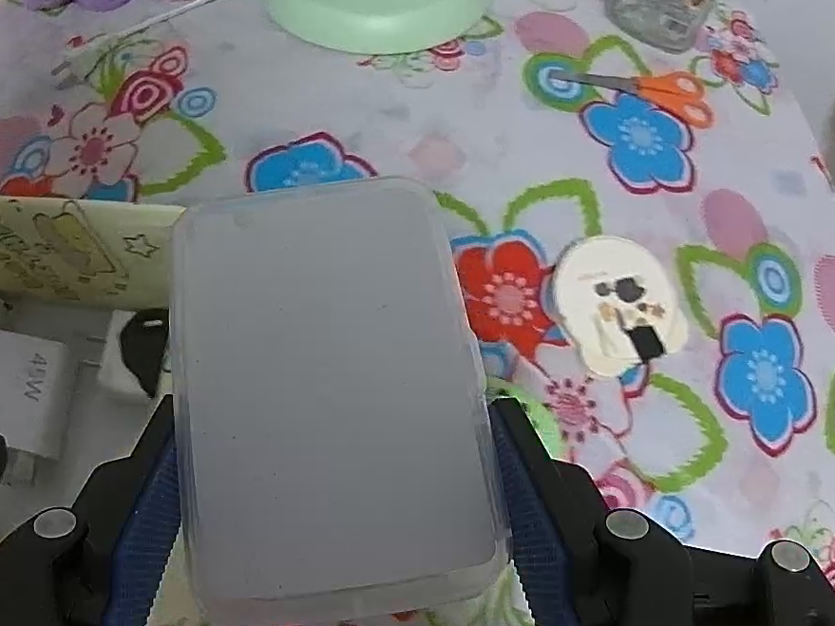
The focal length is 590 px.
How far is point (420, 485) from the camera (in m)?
0.094
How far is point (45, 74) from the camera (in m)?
0.388
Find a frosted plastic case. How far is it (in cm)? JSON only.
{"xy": [327, 378], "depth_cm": 10.2}
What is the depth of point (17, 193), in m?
0.336
